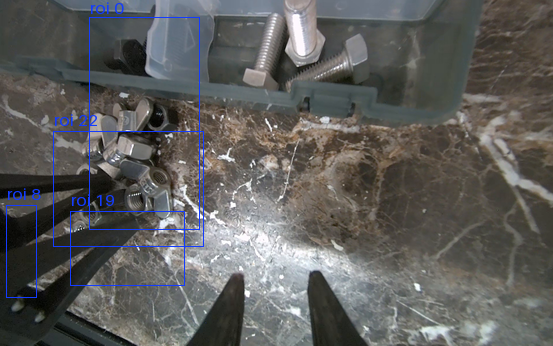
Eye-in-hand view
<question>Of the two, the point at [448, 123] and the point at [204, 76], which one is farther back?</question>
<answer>point at [204, 76]</answer>
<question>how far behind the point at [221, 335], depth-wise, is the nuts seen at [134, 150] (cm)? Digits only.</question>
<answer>9.1</answer>
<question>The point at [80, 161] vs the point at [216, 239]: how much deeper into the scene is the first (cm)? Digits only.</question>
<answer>2.8</answer>
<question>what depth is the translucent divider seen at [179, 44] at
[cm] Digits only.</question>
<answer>11.9</answer>
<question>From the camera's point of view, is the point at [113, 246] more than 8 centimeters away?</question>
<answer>yes</answer>
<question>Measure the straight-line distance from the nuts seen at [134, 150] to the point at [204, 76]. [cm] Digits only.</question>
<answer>7.6</answer>
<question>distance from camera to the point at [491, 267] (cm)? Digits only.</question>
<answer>12.5</answer>
